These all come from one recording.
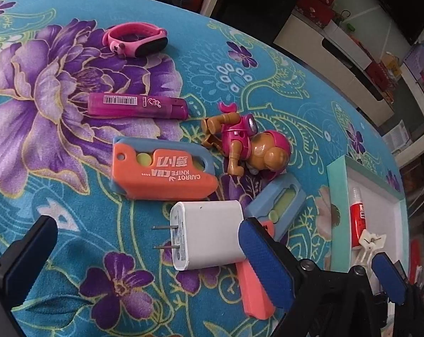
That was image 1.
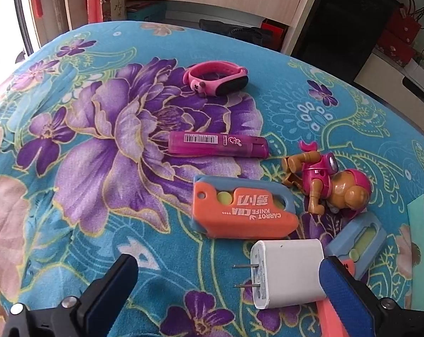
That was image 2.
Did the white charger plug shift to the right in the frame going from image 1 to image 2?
Yes.
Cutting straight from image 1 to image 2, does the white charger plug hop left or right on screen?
Right.
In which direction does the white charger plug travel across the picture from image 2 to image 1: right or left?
Left.
